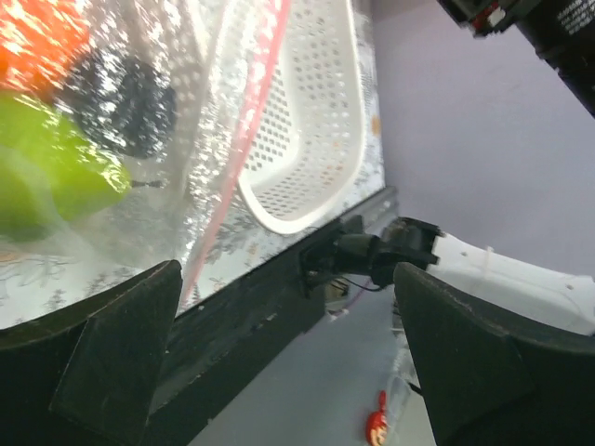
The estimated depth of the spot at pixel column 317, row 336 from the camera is 53.9 centimetres.
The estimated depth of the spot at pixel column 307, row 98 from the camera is 44.3 centimetres.
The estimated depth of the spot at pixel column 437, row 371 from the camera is 10.7 centimetres.
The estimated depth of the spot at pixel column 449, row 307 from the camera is 9.9 centimetres.
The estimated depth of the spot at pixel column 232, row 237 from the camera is 37.9 centimetres.
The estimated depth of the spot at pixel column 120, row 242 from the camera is 27.2 centimetres.
